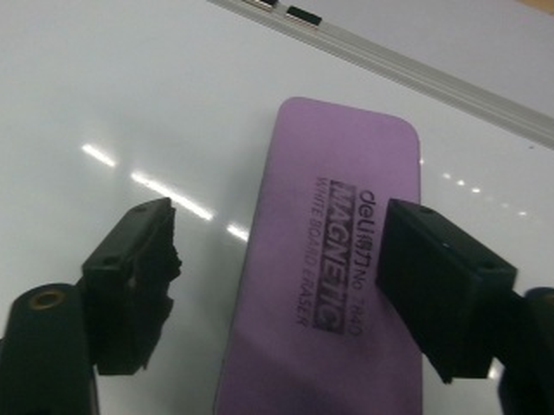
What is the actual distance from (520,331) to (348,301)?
1.73 inches

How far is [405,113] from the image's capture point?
0.178 meters

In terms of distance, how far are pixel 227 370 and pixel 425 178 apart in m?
0.112

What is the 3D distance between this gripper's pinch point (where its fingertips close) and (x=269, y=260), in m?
0.010

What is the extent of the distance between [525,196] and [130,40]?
188 mm

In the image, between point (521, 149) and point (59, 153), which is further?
point (521, 149)

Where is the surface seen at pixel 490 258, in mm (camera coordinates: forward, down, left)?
(72, 9, -39)

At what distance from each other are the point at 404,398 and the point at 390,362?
0.041 ft

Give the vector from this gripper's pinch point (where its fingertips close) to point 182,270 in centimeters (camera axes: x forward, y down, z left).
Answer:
(1.6, 1.6, 3.1)

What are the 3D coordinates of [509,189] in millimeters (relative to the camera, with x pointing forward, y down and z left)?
(167, -8, -97)

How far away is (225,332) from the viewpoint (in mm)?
122

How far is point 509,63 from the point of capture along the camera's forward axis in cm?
21.9

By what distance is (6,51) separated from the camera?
158mm

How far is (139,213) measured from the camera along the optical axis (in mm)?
88

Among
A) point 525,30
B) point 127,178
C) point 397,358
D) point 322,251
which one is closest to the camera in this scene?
point 397,358

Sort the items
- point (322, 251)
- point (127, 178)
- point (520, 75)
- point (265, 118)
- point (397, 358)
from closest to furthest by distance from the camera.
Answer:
point (397, 358) < point (322, 251) < point (127, 178) < point (265, 118) < point (520, 75)

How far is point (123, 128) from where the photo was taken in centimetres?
15.0

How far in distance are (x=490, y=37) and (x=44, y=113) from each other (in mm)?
241

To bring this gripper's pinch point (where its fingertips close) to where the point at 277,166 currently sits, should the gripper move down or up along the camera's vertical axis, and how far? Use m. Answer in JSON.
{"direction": "up", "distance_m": 0.021}

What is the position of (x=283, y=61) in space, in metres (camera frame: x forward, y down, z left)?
(0.180, -0.070, -0.003)

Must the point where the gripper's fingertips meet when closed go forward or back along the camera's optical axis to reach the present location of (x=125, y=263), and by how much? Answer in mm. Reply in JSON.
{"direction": "back", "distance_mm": 46}

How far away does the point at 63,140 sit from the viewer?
143mm

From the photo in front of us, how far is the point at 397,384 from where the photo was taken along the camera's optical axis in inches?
4.07

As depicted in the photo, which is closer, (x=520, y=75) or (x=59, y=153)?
(x=59, y=153)

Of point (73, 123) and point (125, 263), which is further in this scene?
point (73, 123)

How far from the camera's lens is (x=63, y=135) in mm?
144

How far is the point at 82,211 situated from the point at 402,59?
0.537 feet
